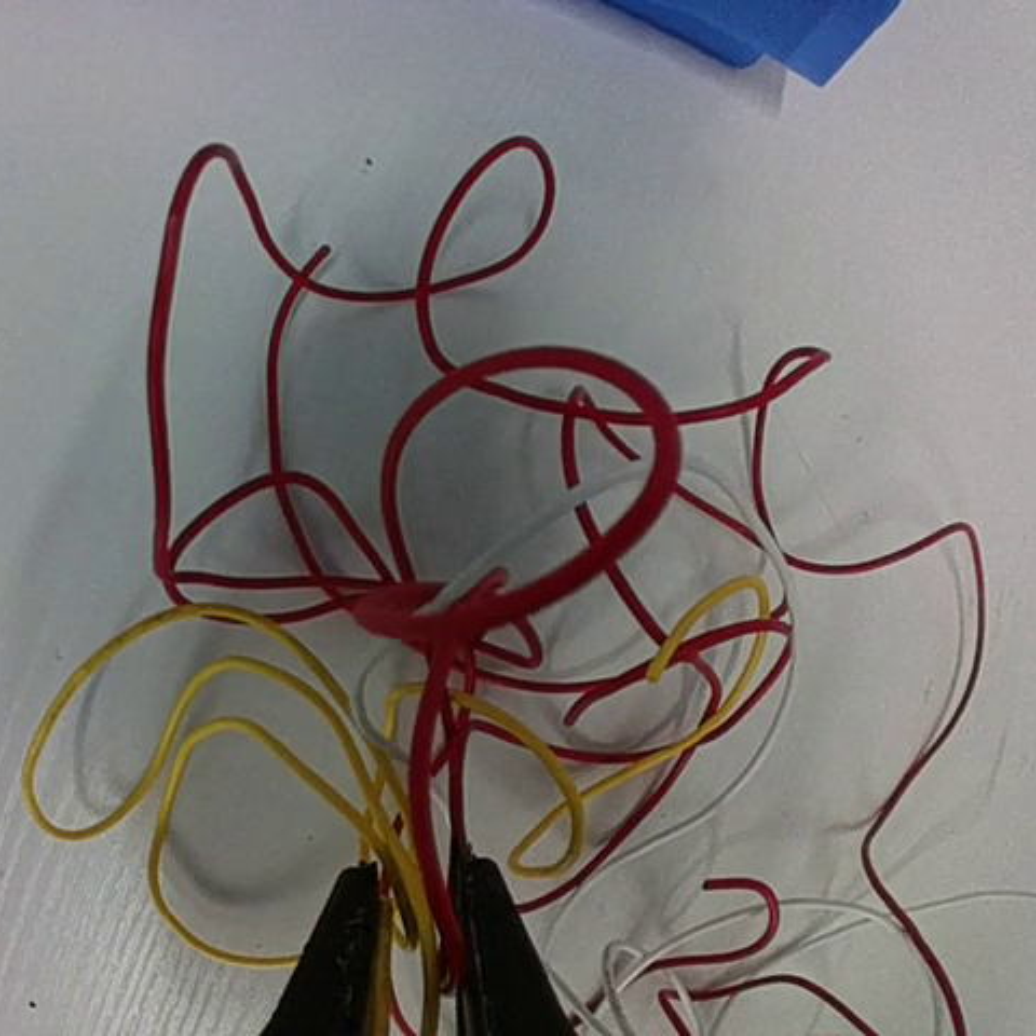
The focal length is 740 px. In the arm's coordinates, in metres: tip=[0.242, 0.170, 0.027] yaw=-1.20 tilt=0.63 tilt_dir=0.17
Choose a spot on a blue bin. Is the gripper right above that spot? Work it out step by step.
Blue bin: at (812, 37)
Where the gripper would land: (392, 841)
Error right in the picture ≈ 0.093 m
Error up in the picture ≈ 0.164 m
Picture right, in the arm's axes = (cos(yaw), sin(yaw)) = (cos(-1.20), sin(-1.20)) = (0.362, -0.932)
Picture up, in the arm's axes = (-sin(yaw), cos(yaw)) = (0.932, 0.362)
Move = error right × picture right + error up × picture up = 0.093 × (0.362, -0.932) + 0.164 × (0.932, 0.362) = (0.187, -0.027) m
New position = tip + move = (0.242, 0.170) + (0.187, -0.027) = (0.429, 0.143) m
Length of the move = √(0.187² + (-0.027)²) = 0.189 m
Lined up (within 0.02 m)? 0.189 ≥ 0.02, so no
